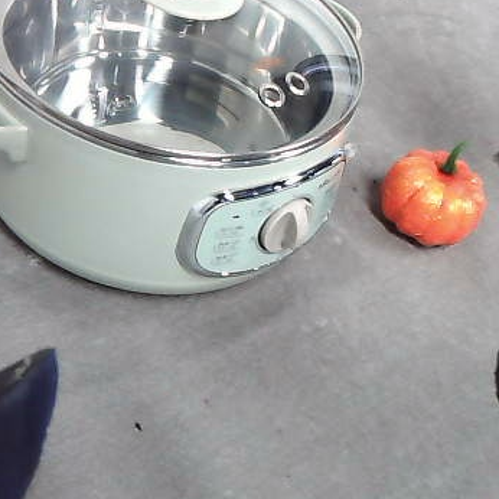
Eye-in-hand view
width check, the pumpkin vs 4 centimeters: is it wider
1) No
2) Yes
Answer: 2
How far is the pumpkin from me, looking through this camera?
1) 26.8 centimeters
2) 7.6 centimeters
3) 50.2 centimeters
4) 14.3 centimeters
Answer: 3
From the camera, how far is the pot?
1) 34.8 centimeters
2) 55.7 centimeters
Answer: 1
